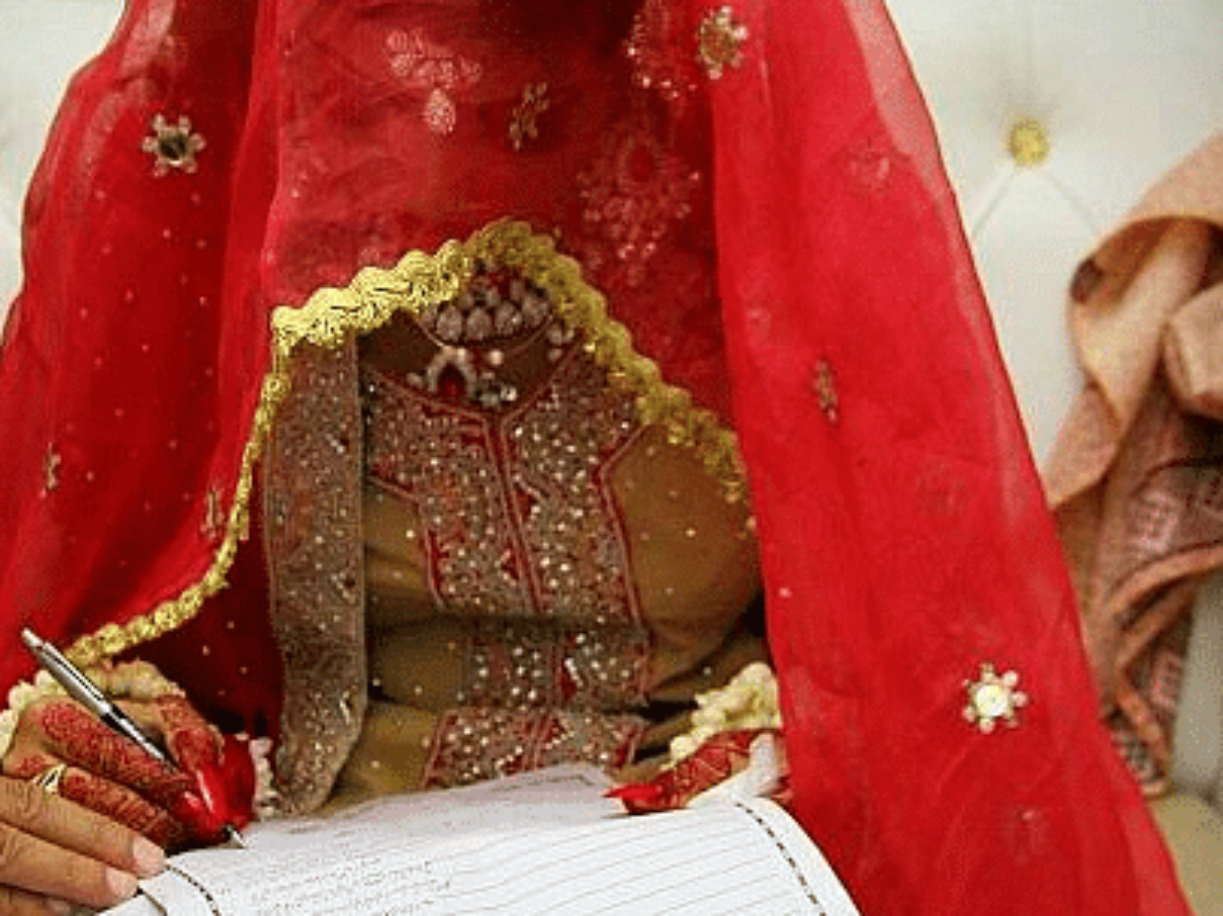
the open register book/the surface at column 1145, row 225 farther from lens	the surface at column 1145, row 225
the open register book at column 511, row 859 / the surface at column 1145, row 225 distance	0.67 metres
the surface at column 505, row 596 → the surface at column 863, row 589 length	0.25 metres
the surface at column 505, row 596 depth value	1.57 metres
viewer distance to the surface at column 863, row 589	1.39 metres
